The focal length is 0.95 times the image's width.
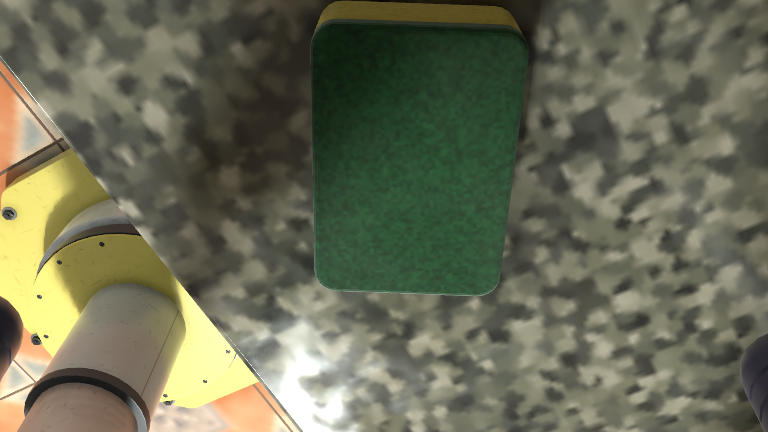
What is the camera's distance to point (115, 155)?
0.269m

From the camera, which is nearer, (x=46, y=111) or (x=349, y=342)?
(x=46, y=111)

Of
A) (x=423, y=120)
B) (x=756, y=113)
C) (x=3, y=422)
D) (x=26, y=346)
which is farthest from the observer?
(x=3, y=422)

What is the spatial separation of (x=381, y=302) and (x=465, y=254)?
6.2cm

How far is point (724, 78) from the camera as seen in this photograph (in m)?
0.251

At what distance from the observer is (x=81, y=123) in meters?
0.263

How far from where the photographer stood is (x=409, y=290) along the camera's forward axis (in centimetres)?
25.7

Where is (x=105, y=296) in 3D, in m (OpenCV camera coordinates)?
(-0.445, 0.129, 1.171)

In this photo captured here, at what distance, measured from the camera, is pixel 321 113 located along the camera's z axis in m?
0.226

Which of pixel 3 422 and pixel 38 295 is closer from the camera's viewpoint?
pixel 38 295

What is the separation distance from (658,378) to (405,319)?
113 mm

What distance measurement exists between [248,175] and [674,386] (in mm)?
203

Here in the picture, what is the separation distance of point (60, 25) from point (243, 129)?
69mm

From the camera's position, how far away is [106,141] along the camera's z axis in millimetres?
267

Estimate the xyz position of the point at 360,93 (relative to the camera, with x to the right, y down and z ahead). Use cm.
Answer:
(-0.7, -3.7, 22.2)

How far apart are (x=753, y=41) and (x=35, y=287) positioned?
1199 mm

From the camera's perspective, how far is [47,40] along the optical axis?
0.249 m

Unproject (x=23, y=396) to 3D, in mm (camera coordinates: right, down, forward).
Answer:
(-756, 378, 1537)

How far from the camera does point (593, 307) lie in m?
0.298

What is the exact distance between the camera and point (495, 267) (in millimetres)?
252

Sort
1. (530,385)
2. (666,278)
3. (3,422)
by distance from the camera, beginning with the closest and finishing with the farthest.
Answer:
(666,278) < (530,385) < (3,422)

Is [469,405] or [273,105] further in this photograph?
[469,405]

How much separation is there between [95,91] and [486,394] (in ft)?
0.661
